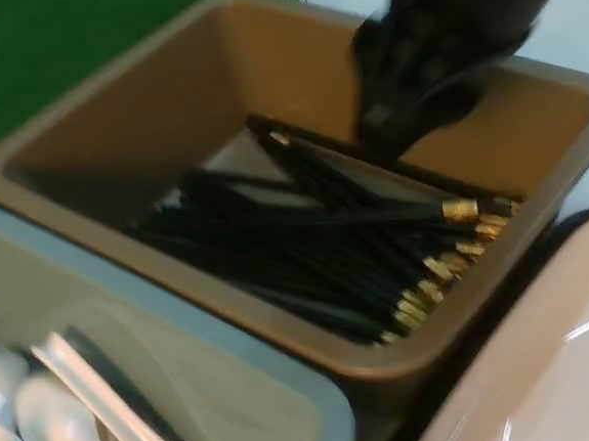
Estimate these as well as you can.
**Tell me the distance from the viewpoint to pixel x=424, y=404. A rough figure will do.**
Somewhere near 0.44 meters.

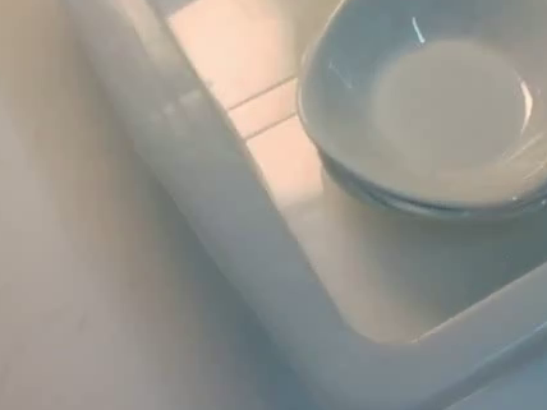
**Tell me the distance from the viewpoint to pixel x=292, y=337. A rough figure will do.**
Somewhere near 0.35 meters.

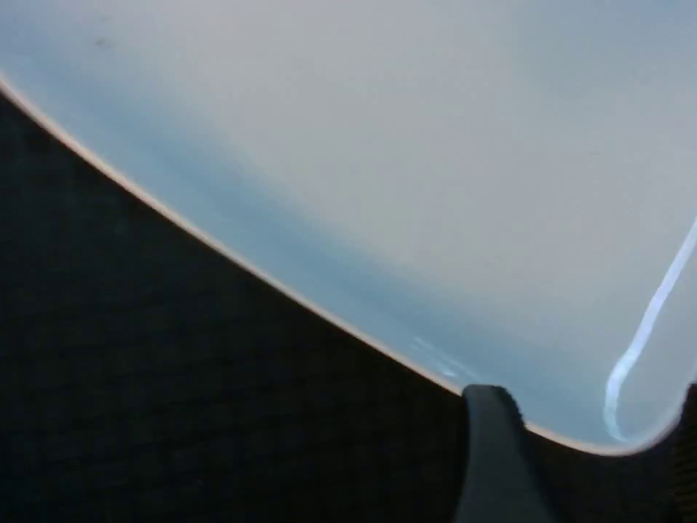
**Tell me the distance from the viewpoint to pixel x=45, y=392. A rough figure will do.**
Somewhere near 0.17 meters.

